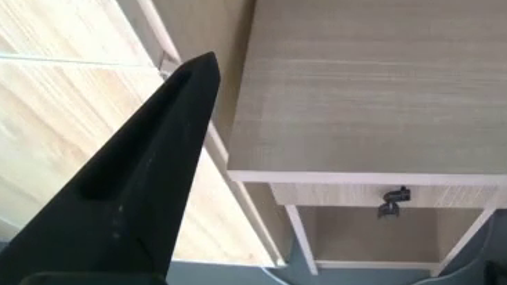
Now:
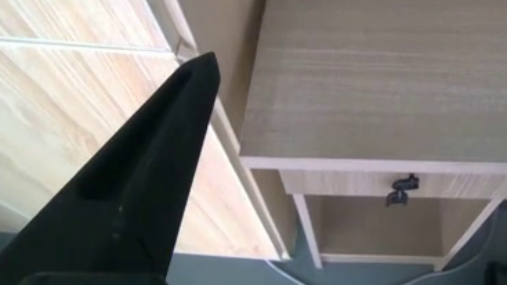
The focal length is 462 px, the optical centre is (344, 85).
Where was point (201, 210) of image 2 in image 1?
[193, 221]
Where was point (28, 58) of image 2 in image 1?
[9, 73]
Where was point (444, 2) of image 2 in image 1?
[436, 9]
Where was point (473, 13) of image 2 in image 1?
[465, 21]
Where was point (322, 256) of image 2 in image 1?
[317, 263]
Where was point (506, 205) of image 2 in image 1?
[501, 212]
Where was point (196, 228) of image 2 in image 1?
[189, 238]
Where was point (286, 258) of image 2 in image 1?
[281, 264]
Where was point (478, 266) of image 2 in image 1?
[476, 270]
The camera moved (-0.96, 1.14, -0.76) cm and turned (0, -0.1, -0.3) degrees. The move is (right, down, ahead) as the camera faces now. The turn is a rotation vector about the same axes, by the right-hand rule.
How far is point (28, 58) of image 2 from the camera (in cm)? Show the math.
In image 1: (9, 73)
Lens distortion: small
With the camera's turn undone = (9, 73) rotated by (0, 0.1, 0.3) degrees = (10, 71)
Parallax in x = 10 − 28 = -18 px
Pixels from centre = 10 − 344 = -334 px
Depth = (focal length × move right − pixels from centre × move ahead) ÷ parallax = (462 × (-0.96) − (-334) × (-0.76)) ÷ (-18) = (-443.52 − 253.84) ÷ (-18) = -697.36 ÷ (-18) = 38.7 cm
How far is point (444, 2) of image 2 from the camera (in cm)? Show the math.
In image 1: (436, 9)
Lens distortion: small
With the camera's turn undone = (436, 9) rotated by (0, 0.1, 0.3) degrees = (437, 9)
Parallax in x = 437 − 444 = -7 px, too small to triangulate
Depth by eye ≈ 55.1 cm
